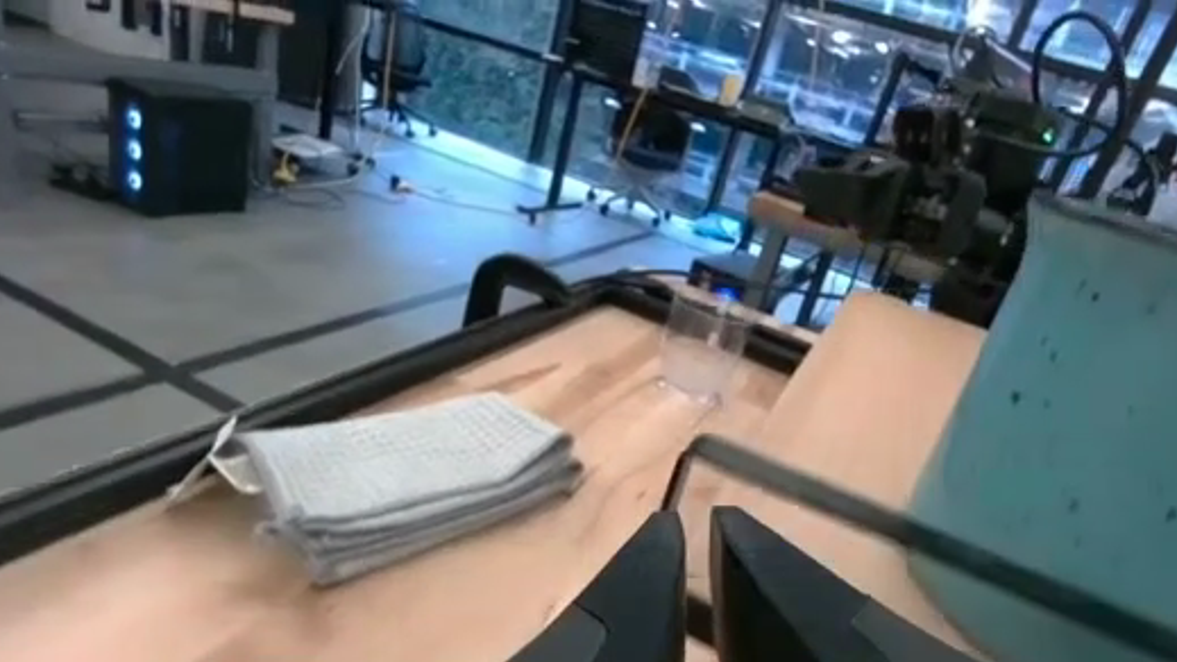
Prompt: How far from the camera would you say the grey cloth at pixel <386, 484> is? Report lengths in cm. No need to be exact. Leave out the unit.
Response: 38

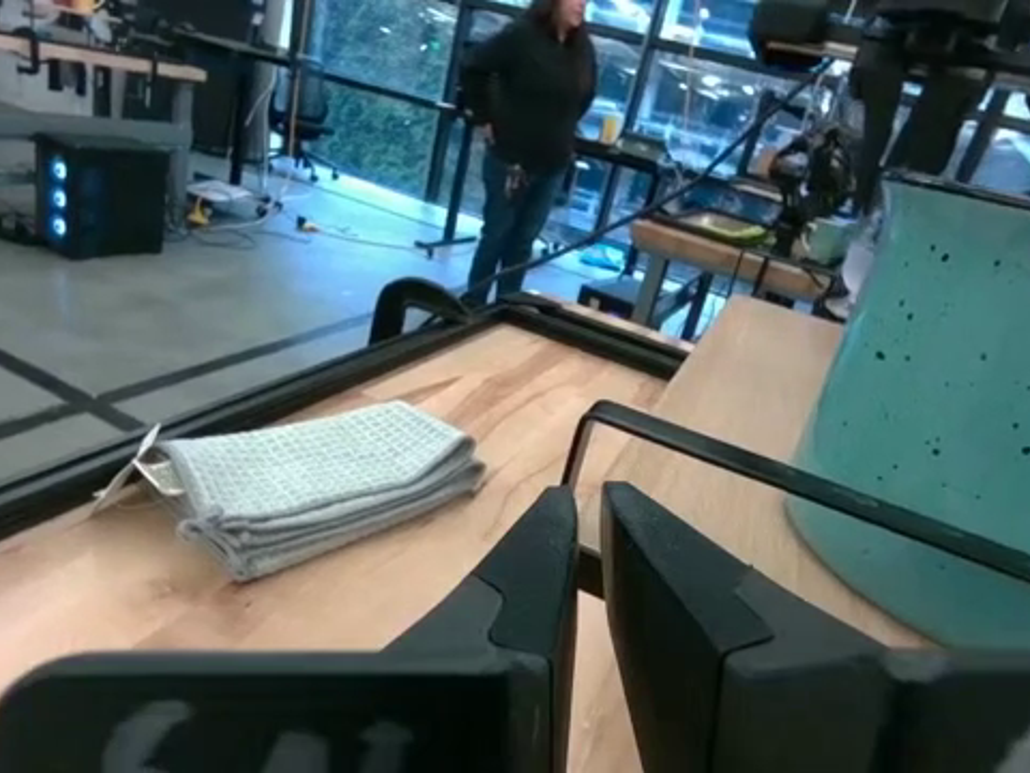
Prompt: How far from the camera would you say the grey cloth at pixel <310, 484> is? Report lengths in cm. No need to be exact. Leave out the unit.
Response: 38

